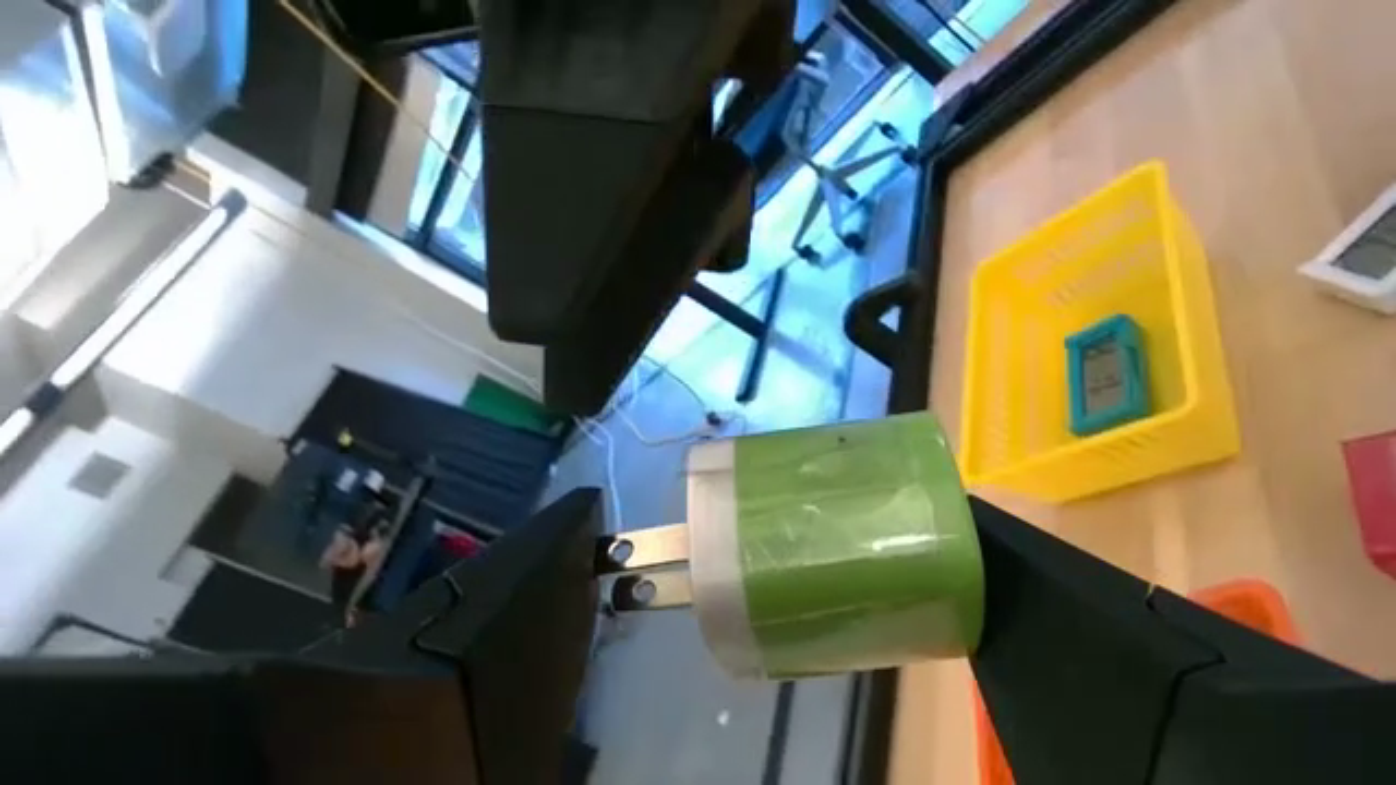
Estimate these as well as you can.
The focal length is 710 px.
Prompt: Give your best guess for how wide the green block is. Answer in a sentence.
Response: Width-wise, the green block comes in at 1.3 inches.

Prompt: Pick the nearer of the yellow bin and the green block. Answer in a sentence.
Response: Depth-wise, of the yellow bin and the green block, the nearer is the green block.

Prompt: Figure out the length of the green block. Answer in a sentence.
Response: Judging from the image, the green block is about 1.8 inches long.

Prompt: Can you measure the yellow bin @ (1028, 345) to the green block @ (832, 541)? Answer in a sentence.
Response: distance from the yellow bin to the green block is roughly 14.7 inches

